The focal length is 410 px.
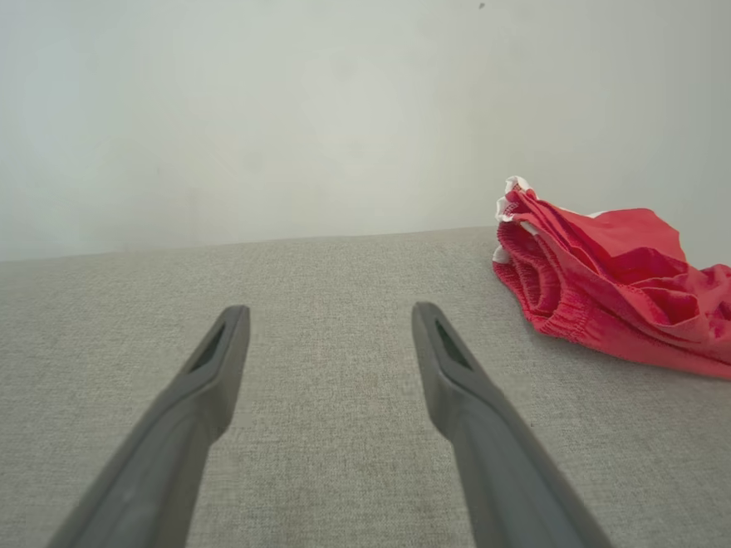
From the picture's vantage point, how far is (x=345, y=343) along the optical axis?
25.1 cm

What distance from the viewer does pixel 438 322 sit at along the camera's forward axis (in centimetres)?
10.3

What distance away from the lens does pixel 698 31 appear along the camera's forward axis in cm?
52.3

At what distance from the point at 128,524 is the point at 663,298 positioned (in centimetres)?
23.8

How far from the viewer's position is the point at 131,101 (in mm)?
506

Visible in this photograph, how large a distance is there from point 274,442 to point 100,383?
0.379 feet

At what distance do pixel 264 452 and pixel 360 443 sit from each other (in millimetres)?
45

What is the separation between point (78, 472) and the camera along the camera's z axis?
0.174 meters

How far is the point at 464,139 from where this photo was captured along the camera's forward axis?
22.04 inches

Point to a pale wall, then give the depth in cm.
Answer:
[228, 100], 51.5 cm

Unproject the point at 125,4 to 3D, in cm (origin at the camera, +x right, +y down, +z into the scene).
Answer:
(-27.4, -30.7, 46.3)

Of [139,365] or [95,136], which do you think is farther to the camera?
[95,136]

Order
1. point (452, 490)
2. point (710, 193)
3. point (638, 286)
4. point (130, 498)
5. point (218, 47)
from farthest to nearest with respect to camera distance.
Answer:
point (710, 193) → point (218, 47) → point (638, 286) → point (452, 490) → point (130, 498)

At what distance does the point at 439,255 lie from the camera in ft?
1.205

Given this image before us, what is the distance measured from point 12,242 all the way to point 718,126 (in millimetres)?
1015

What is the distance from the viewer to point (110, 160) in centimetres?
53.4

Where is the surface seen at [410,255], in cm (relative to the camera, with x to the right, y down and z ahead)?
(4.0, -1.7, 36.9)

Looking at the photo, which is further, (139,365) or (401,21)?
(401,21)
